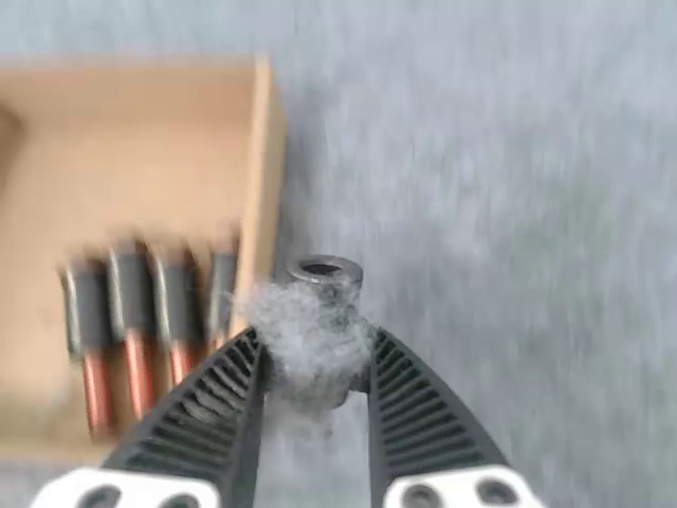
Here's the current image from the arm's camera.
**Question:** For the log: distance between point (639,156) and point (91,109) in mm? Roughly is fine. Tell me briefly.
**Answer:** Straight line: 284 mm.

**Question:** Now find how far point (412,186) is from point (292,97). Answer in mm. Roughly is fine. Tell me briefly.
**Answer:** About 95 mm.

**Question:** Please tell me the depth of point (292,97) as seen from the camera. Answer in mm. Roughly is fine. Tell me briefly.
**Answer:** Close to 284 mm.

